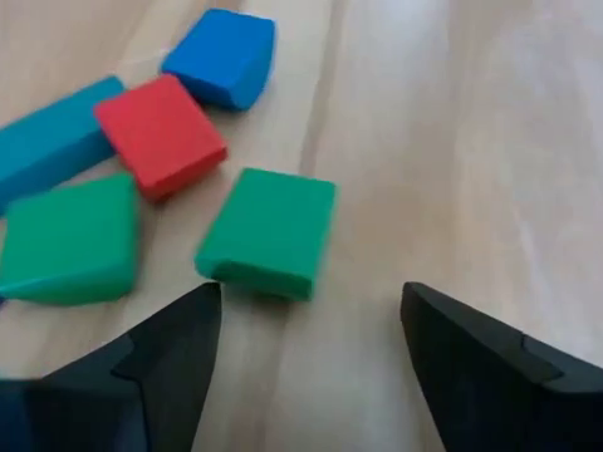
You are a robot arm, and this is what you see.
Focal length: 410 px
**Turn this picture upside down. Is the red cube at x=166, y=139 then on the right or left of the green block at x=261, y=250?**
right

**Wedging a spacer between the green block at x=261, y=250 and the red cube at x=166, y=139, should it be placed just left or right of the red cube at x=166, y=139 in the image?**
right

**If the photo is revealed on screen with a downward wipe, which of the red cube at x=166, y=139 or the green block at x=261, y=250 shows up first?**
the red cube

